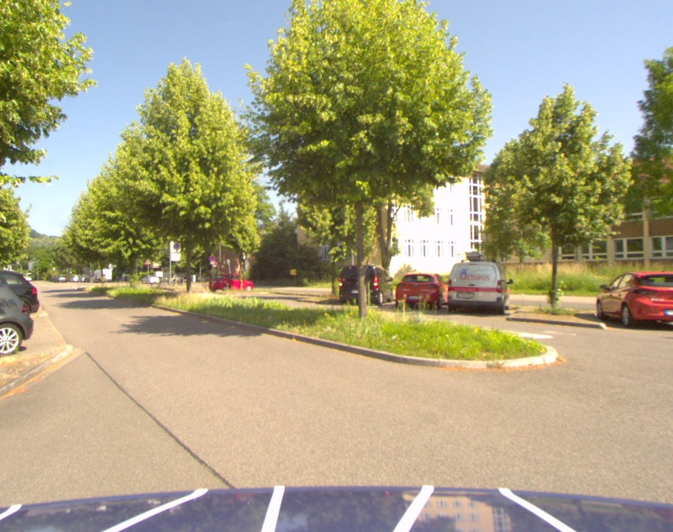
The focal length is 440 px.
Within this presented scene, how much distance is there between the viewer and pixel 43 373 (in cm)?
651

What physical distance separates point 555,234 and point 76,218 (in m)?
34.6

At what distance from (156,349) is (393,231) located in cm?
3772

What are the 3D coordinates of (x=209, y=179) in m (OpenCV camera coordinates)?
(-5.10, -3.40, 16.73)

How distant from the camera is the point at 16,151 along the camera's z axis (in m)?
5.13

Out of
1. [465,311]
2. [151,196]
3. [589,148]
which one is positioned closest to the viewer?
[589,148]

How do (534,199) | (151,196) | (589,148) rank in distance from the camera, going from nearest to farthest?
(589,148)
(534,199)
(151,196)

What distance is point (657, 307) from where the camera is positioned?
11360 millimetres

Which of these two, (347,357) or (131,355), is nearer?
(347,357)

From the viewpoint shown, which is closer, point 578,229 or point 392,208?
point 578,229

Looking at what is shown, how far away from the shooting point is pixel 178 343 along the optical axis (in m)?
9.48

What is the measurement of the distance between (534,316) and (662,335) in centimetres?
325

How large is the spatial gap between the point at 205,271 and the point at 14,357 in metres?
59.5

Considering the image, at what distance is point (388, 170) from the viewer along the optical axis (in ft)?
29.0

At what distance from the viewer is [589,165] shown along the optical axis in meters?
13.2

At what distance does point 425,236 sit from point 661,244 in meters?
22.1

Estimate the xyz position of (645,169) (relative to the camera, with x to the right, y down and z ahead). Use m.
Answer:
(16.89, -5.34, 27.10)

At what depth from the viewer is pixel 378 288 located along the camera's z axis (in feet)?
61.5

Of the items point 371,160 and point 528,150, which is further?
point 528,150

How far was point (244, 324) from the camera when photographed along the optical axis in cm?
1139

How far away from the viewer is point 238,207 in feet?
57.7

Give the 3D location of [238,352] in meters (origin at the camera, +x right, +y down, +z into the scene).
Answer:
(-1.99, 1.71, 8.48)

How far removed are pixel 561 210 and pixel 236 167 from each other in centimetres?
1219
